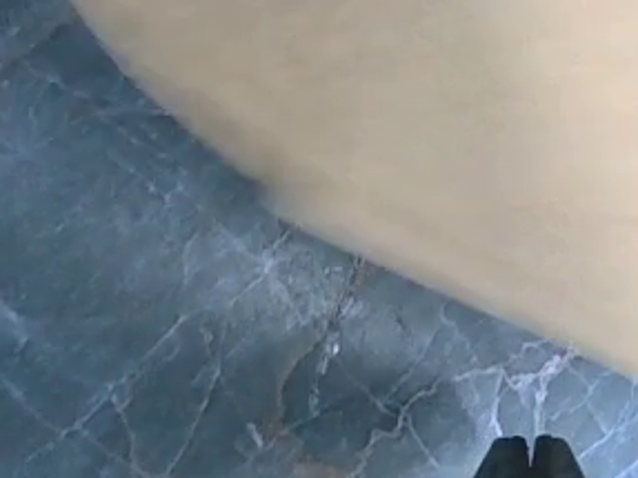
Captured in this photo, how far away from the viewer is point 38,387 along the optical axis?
13.4 cm

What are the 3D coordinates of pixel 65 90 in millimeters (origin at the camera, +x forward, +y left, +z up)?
(131, 30, 18)

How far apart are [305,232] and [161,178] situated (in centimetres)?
2.1

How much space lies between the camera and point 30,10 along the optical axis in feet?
0.42

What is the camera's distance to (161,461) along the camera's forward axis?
0.461 feet

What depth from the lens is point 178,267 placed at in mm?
138

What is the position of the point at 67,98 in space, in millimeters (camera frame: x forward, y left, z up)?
(132, 30, 17)

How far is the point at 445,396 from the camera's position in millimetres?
155

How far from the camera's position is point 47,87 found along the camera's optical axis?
0.429ft

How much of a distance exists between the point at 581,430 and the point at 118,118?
0.302 feet

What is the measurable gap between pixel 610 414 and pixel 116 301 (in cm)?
8.8

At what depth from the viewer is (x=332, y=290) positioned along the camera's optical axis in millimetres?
147

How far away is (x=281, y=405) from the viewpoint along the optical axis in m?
0.15

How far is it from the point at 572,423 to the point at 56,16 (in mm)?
102

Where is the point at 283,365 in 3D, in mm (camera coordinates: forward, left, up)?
(145, 5, -19)

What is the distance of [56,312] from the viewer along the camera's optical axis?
0.439 ft
